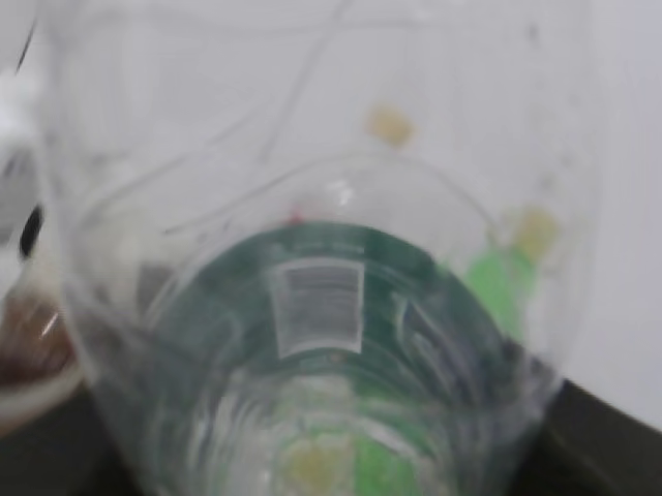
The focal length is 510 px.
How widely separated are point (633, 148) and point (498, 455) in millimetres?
301

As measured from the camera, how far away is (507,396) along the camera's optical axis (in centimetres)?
7.8

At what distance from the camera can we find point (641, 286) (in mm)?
315

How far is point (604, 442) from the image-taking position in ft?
0.211

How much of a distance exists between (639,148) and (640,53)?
0.062m

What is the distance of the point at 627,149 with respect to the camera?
0.322 metres

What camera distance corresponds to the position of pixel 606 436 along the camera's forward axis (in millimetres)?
66

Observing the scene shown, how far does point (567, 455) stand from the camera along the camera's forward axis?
0.061m

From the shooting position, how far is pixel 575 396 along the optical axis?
0.078 m

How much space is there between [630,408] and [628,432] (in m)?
0.294

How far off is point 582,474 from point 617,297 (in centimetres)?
30.0

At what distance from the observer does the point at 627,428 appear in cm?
6.8

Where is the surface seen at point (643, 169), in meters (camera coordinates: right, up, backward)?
(0.194, 0.037, -0.320)

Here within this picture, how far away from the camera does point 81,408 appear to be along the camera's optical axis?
0.248 ft

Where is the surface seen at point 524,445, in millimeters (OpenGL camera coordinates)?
(27, -30, -71)

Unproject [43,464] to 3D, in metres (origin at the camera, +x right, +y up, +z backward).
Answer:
(-0.035, -0.028, -0.061)
